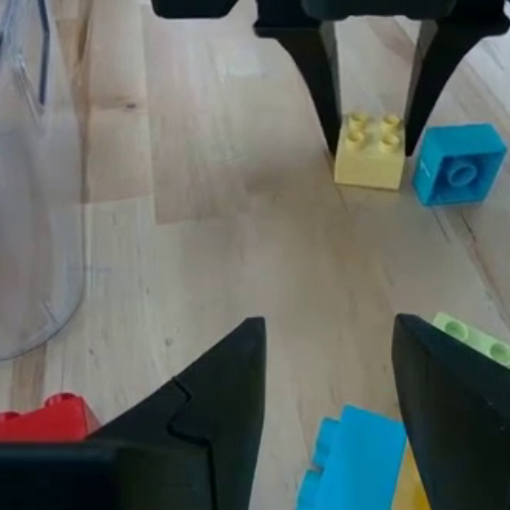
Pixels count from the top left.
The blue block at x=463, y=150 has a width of 38 millimeters.
